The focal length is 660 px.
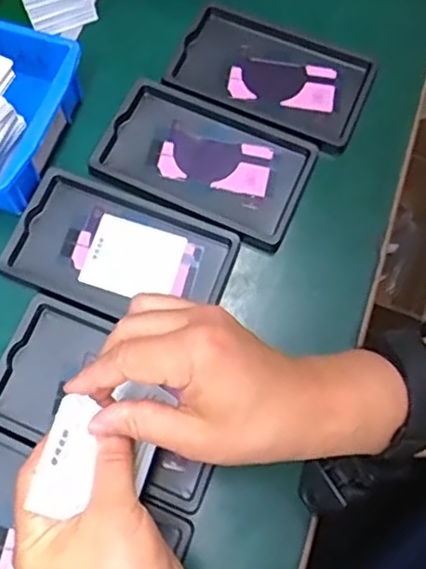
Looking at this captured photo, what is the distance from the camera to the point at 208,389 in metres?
0.326

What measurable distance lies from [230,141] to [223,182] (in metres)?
0.037

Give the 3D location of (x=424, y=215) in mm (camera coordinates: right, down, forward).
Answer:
(376, -125, 1198)

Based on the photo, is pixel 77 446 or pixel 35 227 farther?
pixel 35 227

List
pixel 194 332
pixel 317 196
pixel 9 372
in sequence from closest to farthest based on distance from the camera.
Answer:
pixel 194 332 < pixel 9 372 < pixel 317 196

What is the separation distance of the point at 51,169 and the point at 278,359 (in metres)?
0.250

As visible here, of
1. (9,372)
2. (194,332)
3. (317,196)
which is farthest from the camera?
(317,196)

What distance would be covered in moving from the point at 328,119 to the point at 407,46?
0.121 metres

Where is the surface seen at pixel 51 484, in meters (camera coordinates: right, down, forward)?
(-0.083, 0.101, 0.349)

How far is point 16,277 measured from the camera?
479 mm

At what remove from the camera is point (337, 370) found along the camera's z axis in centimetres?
36.7

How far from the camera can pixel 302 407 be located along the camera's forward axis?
348 millimetres

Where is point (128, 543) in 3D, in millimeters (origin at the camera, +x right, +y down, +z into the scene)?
(-41, 122, 331)

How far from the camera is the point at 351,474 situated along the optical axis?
399mm

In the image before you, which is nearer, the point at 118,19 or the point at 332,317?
the point at 332,317

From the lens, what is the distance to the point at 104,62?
21.34 inches

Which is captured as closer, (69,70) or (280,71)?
(69,70)

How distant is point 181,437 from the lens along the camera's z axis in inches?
13.50

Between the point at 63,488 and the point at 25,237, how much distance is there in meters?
0.203

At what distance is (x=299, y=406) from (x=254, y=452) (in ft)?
0.104

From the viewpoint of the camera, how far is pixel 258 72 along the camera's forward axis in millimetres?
548

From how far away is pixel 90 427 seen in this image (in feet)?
1.168
